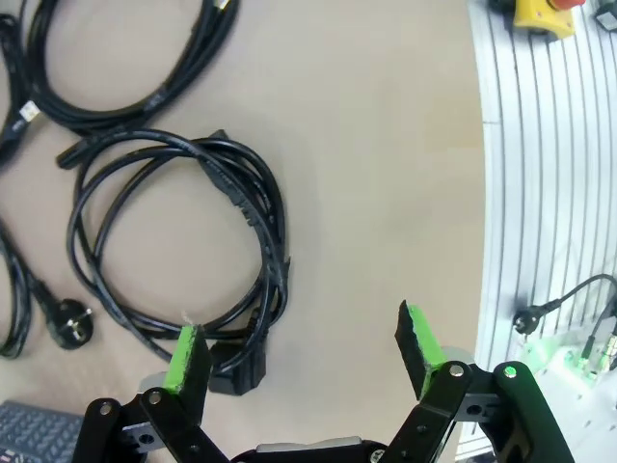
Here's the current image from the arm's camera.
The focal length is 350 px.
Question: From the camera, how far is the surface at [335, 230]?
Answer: 226 millimeters

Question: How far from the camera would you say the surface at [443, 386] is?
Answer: 86 millimeters

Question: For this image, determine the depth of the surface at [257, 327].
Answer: 216 millimeters

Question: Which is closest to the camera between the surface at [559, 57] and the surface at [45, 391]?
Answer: the surface at [45, 391]

